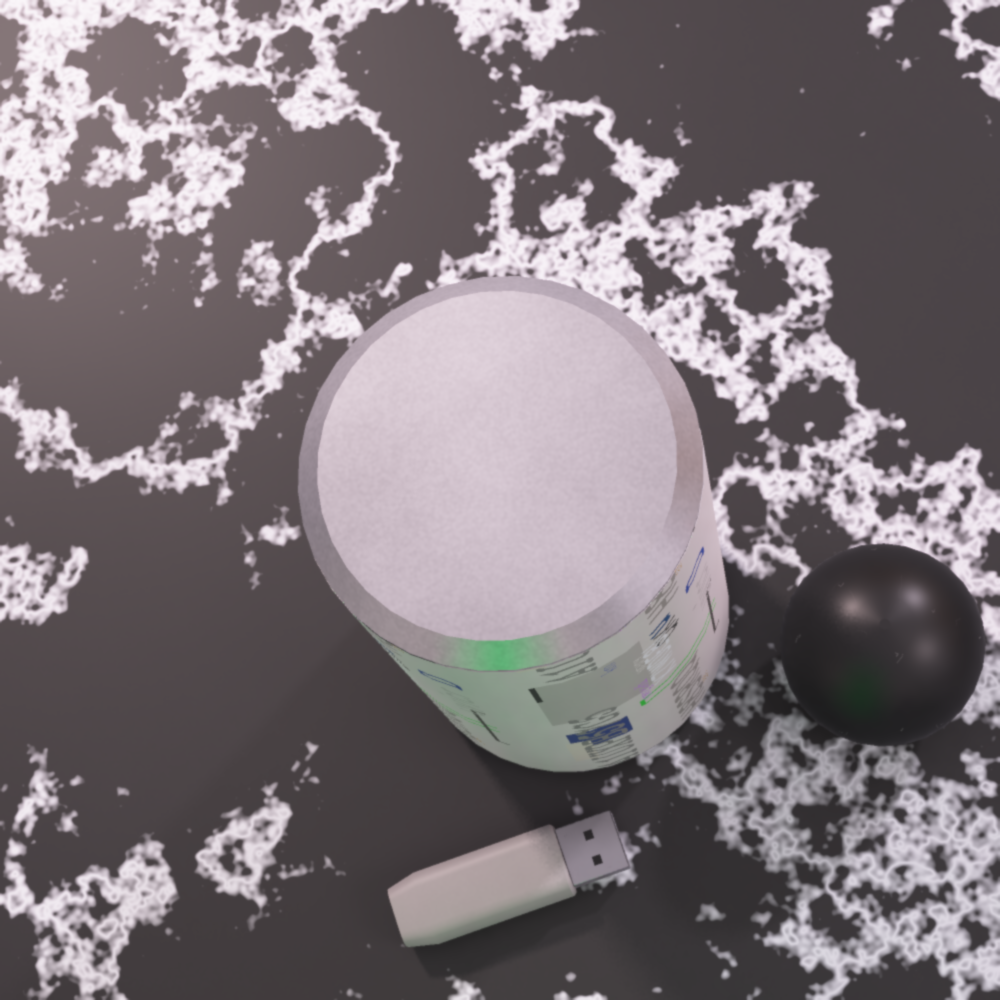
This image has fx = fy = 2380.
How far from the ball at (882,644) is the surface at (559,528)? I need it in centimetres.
9.8 centimetres.
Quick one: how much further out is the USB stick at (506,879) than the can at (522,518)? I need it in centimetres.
9.8 centimetres.
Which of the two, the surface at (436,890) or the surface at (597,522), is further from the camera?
The surface at (436,890).
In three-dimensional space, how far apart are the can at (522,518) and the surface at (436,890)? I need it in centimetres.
12.6 centimetres.
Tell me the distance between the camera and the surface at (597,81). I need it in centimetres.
52.6 centimetres.
